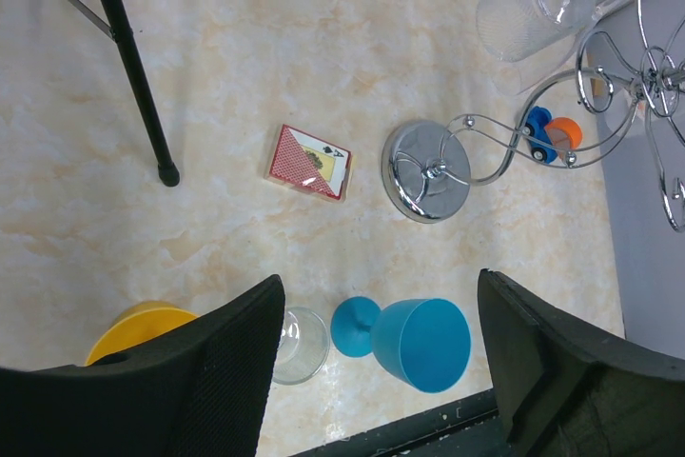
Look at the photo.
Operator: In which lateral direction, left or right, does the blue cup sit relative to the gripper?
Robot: Right
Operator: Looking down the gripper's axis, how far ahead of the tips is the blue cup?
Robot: Approximately 73 millimetres
